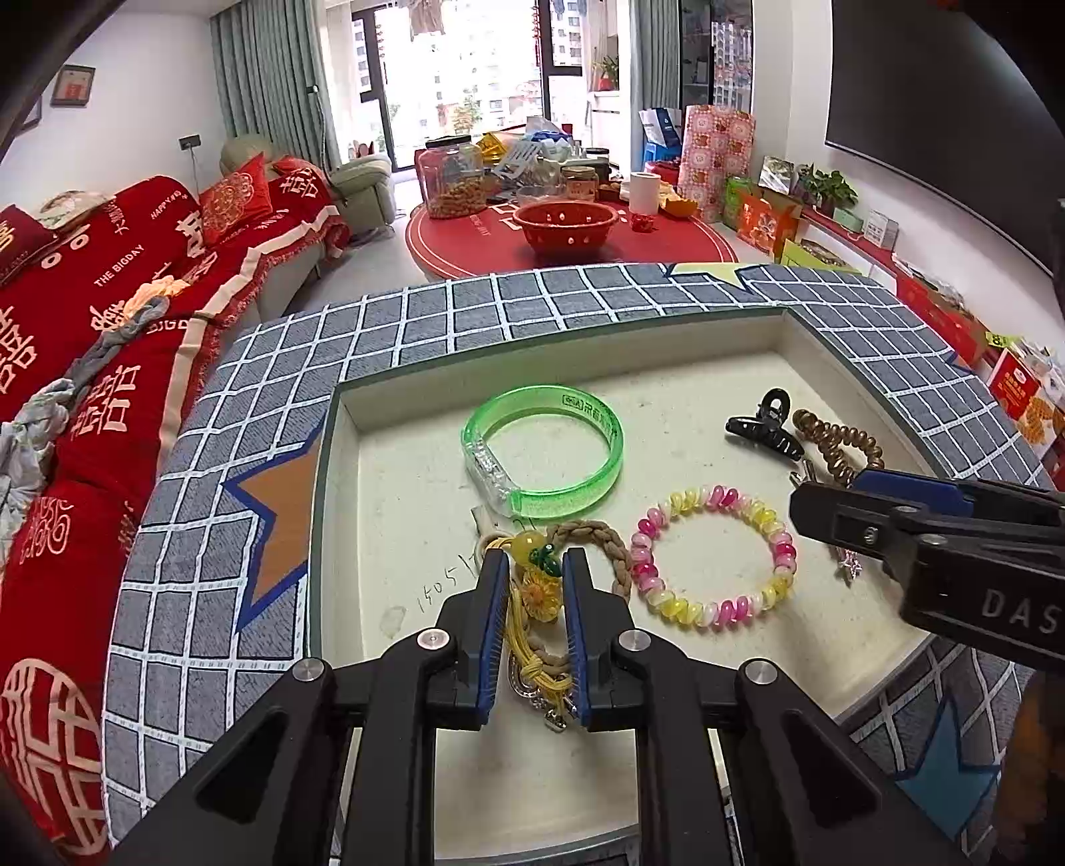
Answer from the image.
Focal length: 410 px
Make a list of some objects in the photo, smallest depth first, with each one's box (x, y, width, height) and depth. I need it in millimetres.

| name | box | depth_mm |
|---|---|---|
| braided cord bracelet | [475, 520, 158, 211] | 133 |
| pink yellow beaded bracelet | [630, 485, 167, 143] | 144 |
| green plastic bracelet | [461, 385, 162, 135] | 171 |
| white rectangular tray | [310, 309, 623, 549] | 173 |
| brown spiral hair tie | [793, 409, 92, 79] | 175 |
| black hair claw clip | [726, 388, 79, 72] | 183 |
| red plastic basket | [514, 201, 105, 55] | 564 |
| white cup | [629, 172, 32, 44] | 788 |
| clear plastic jar | [417, 139, 70, 79] | 990 |
| red cushion | [200, 153, 73, 93] | 1216 |
| red cushion | [272, 155, 56, 31] | 1582 |

